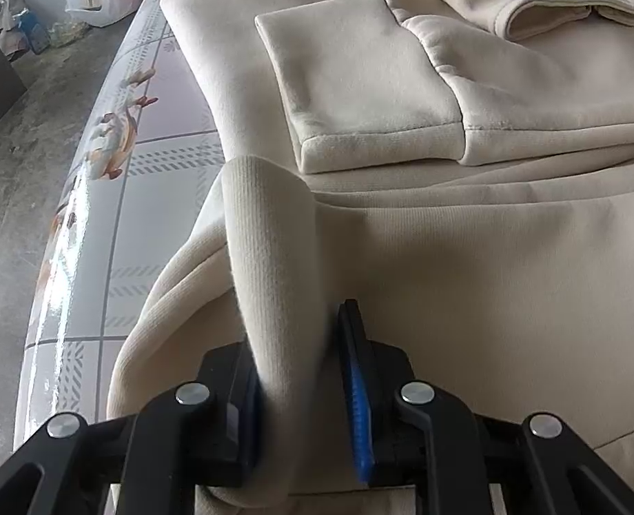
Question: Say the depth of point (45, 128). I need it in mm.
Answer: 969mm

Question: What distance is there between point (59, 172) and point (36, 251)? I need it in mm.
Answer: 219mm

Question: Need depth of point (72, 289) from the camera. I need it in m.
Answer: 0.157m

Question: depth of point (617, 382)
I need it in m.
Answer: 0.108m

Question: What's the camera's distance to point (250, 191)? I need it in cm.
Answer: 10.2cm

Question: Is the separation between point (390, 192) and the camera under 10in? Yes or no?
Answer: Yes

